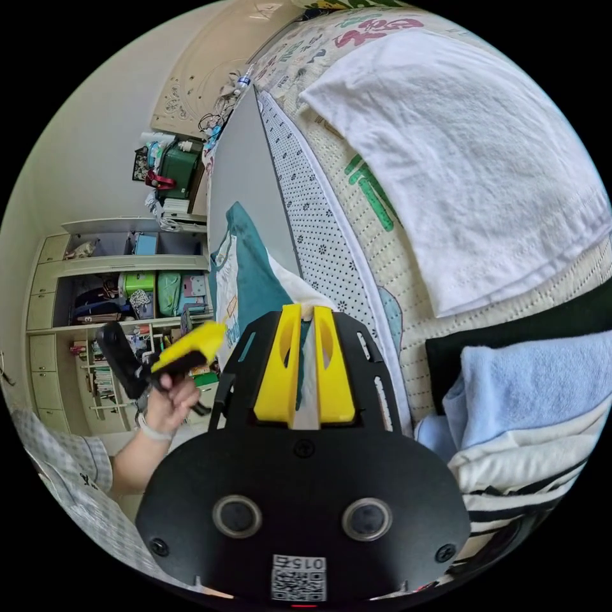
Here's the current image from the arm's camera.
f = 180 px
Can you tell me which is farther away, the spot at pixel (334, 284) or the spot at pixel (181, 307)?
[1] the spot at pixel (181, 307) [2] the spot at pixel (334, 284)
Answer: 1
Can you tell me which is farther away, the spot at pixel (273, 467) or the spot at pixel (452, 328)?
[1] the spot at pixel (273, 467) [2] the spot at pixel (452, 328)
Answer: 2
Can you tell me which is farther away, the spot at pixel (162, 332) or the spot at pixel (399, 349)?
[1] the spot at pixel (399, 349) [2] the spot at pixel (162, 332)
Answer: 2
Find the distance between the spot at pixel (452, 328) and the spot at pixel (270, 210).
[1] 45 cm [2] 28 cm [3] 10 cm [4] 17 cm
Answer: 2
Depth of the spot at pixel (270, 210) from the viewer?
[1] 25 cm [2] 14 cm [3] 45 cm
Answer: 1
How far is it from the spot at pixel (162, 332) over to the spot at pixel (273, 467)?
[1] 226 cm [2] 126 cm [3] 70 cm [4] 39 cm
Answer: 1
